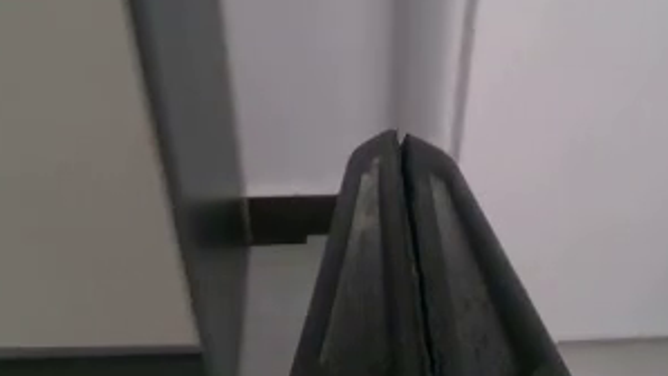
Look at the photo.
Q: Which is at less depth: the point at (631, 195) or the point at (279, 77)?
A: the point at (631, 195)
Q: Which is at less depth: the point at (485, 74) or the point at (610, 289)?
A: the point at (485, 74)
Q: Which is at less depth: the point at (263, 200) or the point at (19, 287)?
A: the point at (19, 287)
